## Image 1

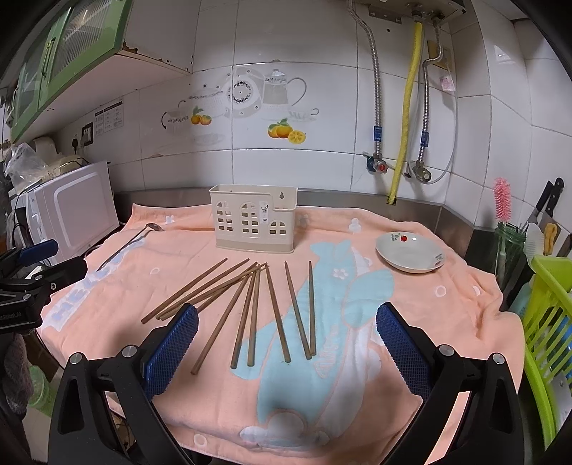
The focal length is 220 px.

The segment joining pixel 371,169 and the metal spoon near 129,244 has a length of 69.1 centimeters.
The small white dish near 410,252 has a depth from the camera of 49.9 centimeters.
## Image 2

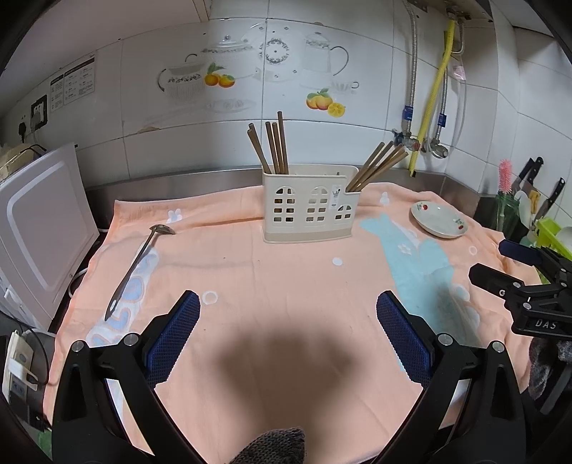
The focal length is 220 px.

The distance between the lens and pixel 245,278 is 34.9 centimeters.
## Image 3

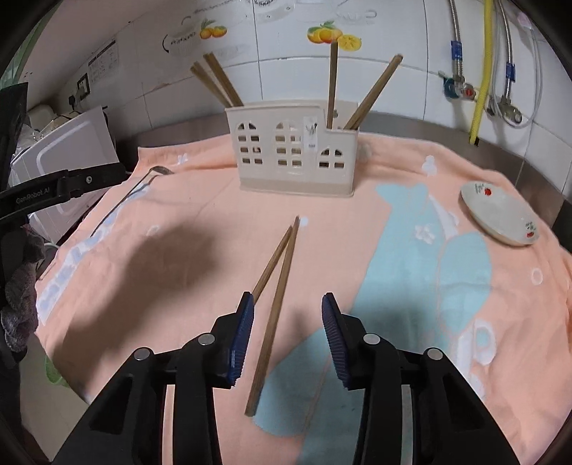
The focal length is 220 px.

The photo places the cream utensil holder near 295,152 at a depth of 29.5 centimeters.
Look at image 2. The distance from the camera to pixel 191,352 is 22.8 centimeters.
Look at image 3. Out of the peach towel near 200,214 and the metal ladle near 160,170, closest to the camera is the peach towel.
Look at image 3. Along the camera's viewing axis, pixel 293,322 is 18.8 centimeters out.
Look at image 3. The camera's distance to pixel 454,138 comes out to 30.5 centimeters.
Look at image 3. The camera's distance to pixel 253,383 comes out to 14.8 centimeters.
